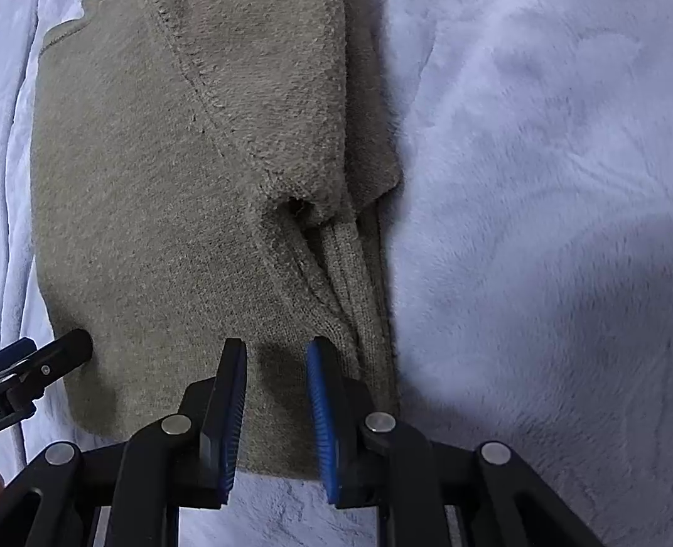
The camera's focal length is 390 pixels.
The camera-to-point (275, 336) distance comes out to 122 millimeters.
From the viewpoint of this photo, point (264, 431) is 125 millimeters away.
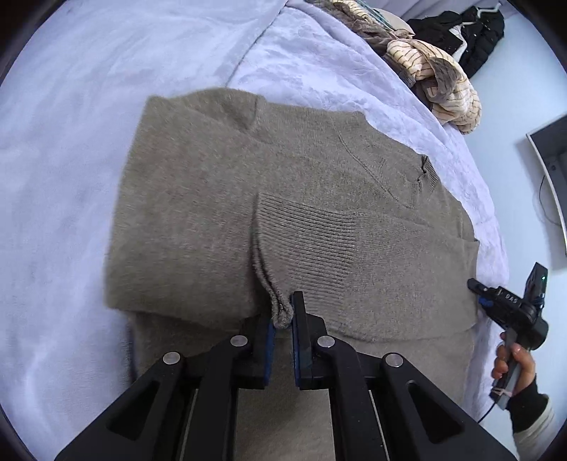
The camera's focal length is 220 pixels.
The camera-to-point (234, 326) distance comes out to 116 millimeters.
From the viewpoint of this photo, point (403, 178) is 218 millimeters away.
